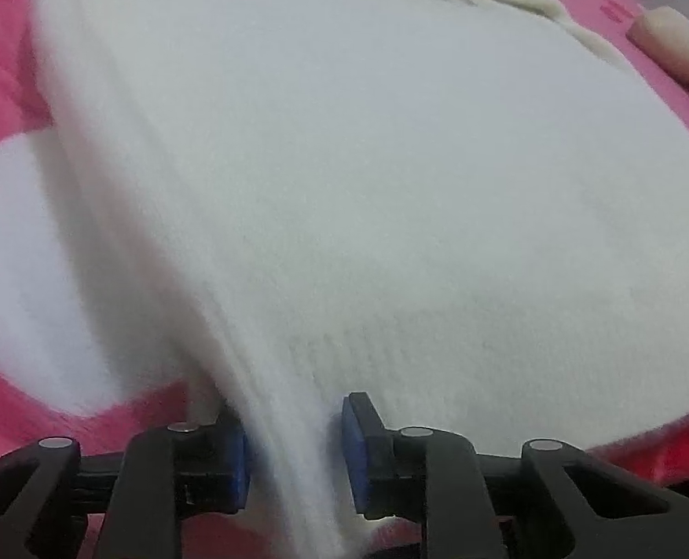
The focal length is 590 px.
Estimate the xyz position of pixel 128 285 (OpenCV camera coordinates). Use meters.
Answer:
(-0.056, 0.002, 0.146)

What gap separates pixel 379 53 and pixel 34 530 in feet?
0.873

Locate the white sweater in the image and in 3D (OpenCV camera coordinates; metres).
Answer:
[377, 159], at (0.013, -0.045, 0.222)

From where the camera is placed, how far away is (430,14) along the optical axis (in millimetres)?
344

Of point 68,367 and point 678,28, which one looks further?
point 678,28

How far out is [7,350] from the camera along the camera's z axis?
125mm

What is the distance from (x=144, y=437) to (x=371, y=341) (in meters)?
0.077

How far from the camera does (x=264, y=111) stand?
216mm

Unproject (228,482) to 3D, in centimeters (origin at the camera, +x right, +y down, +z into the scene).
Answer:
(-1.9, 3.5, 9.5)

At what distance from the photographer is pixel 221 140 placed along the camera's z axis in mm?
197

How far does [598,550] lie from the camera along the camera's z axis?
6.5cm

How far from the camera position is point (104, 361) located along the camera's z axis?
0.136m

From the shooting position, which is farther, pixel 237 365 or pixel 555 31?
pixel 555 31

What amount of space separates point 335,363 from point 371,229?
5.9 cm

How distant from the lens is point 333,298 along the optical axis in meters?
0.164

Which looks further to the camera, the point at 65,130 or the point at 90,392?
the point at 65,130

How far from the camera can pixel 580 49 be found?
0.422m

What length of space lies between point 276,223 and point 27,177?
3.04 inches
